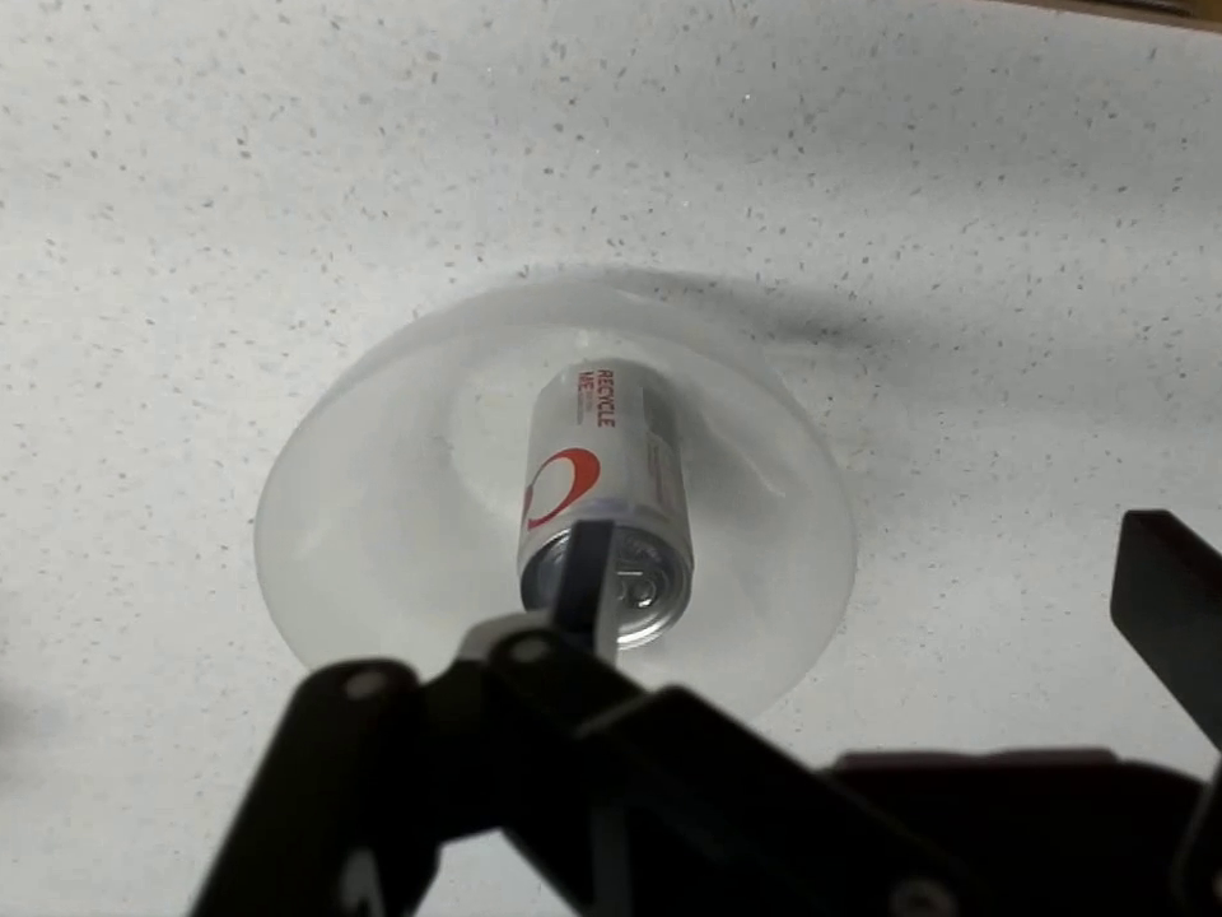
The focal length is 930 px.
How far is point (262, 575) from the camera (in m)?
0.300
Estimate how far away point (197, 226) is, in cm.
32.5
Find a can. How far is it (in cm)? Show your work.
Location: (601, 454)
Opposite edges: (525, 494), (686, 510)
Apparent size = sqrt((686 - 525)**2 + (510 - 494)**2) = 162 px
Real size ~ 5.3 cm
Distance from the camera = focal length * real size / apparent size = 930 * 5.3 / 162 = 30.4 cm
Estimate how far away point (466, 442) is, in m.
0.384
